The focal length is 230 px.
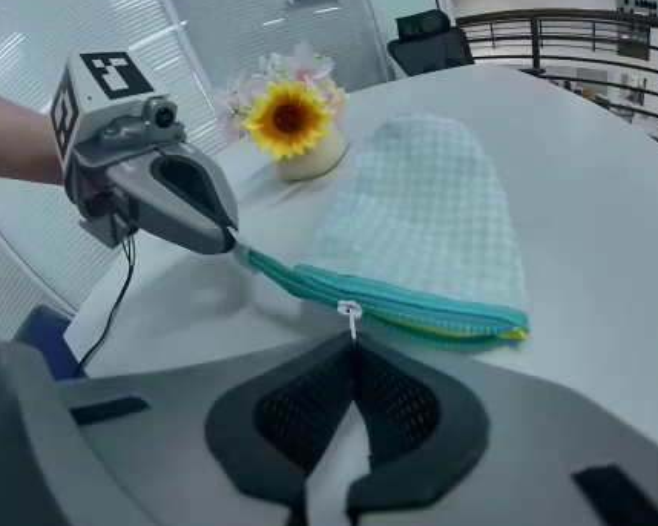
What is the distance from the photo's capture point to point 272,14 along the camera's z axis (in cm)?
68.6

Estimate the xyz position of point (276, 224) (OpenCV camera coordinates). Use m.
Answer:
(-0.064, -0.046, 0.282)

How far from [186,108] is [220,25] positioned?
15.13 inches

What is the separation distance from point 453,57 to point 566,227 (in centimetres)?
145.2

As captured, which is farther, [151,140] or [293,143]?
[293,143]

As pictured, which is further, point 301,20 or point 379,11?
point 379,11

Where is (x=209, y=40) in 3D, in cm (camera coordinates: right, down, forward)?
(-52.6, -86.1, 64.0)

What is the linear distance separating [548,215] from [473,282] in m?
0.100

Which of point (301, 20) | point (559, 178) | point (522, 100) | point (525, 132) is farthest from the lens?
point (301, 20)

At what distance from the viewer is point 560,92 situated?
0.764 feet

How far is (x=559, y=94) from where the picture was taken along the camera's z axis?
23.2cm

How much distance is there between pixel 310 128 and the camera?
0.795 ft

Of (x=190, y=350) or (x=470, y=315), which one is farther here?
(x=190, y=350)

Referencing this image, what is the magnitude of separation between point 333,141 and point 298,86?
0.115 metres

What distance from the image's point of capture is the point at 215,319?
0.707ft

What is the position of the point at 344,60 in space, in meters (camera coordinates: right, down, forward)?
(0.054, -1.099, 0.980)

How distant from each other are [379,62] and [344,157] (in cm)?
134.0

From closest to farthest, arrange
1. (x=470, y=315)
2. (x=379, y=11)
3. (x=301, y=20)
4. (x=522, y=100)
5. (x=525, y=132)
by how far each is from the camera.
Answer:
(x=470, y=315), (x=525, y=132), (x=522, y=100), (x=301, y=20), (x=379, y=11)

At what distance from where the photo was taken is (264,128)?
0.246 meters

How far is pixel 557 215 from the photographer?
0.434 feet

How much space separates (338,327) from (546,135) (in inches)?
13.08

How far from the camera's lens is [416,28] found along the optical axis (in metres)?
0.870

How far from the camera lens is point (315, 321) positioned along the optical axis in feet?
0.569
